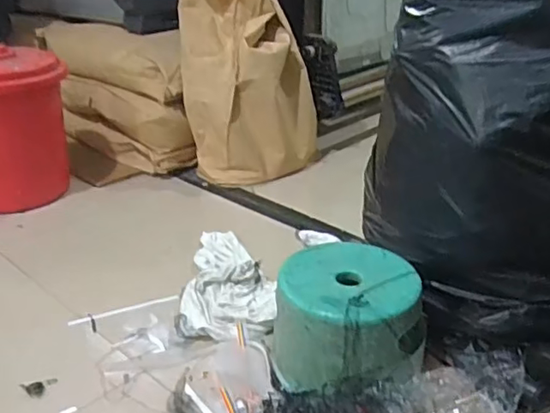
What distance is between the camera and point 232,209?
1456mm

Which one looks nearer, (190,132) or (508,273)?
(508,273)

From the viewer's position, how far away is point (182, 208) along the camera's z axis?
1703mm

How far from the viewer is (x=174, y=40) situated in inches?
68.25

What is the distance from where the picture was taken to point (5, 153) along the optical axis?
4.875 ft

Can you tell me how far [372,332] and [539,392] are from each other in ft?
0.953

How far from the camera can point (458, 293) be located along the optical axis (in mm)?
1018

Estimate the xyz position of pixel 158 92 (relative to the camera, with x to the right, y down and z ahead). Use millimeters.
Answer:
(-334, -324, 1676)

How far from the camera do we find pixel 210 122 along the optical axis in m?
1.662

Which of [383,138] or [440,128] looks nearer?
[440,128]

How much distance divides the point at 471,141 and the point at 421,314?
0.286m

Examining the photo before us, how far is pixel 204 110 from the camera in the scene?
1.646 metres

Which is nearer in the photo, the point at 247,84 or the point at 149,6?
the point at 247,84

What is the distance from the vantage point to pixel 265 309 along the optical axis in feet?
3.633

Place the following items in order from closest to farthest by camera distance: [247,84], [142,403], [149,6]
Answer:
[142,403]
[247,84]
[149,6]

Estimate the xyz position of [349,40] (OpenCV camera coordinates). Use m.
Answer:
(0.247, -0.553, 1.960)

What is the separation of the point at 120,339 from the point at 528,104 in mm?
789

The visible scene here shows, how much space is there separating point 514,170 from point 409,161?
0.175 meters

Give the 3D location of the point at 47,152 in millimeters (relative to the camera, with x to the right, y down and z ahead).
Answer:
(-608, -143, 1571)

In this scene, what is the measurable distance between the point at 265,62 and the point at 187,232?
520 millimetres

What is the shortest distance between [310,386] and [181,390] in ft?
0.693

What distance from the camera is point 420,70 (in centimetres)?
98.2

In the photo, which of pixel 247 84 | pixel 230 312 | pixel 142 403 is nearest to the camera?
pixel 142 403
